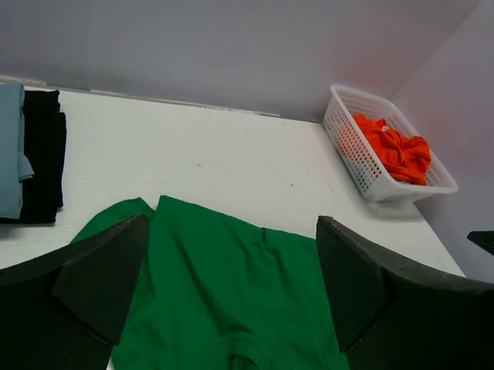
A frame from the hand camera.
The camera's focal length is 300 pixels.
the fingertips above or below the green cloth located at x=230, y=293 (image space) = above
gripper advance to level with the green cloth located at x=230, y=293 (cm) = 7.5
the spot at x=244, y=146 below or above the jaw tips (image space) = above
